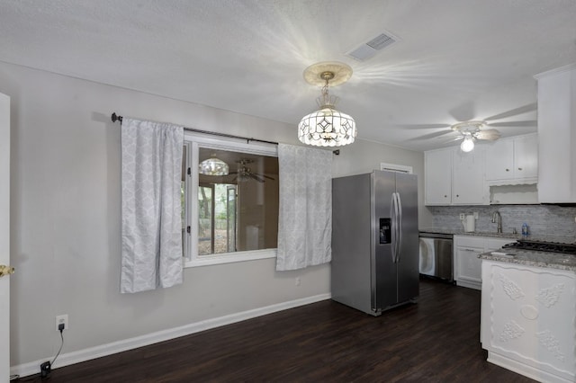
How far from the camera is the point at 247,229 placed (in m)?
3.64

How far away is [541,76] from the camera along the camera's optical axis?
95.2 inches

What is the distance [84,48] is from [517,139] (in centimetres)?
555

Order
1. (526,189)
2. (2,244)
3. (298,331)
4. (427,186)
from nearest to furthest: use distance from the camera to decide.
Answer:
1. (2,244)
2. (298,331)
3. (526,189)
4. (427,186)

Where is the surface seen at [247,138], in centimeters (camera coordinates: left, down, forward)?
(50, -65, 354)

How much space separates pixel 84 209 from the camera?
2.60 meters

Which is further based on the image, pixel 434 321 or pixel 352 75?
pixel 434 321

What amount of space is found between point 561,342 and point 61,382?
3810 millimetres

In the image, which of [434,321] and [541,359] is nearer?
[541,359]

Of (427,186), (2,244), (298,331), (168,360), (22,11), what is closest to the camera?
(22,11)

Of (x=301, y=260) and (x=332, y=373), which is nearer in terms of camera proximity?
(x=332, y=373)

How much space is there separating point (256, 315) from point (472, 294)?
3.27 meters

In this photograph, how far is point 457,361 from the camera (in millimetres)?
2551

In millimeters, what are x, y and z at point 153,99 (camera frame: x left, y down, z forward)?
(1371, -940, 2971)

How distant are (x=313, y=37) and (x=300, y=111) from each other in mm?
1550

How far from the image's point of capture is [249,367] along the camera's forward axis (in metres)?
2.48

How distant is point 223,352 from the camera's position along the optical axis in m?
2.71

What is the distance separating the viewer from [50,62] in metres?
2.32

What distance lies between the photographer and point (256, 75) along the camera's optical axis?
2512mm

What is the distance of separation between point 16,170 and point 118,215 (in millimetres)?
811

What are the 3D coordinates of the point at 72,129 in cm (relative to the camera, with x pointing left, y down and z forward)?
(190, -55, 257)

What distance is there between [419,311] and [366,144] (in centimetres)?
261

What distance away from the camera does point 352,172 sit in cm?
461
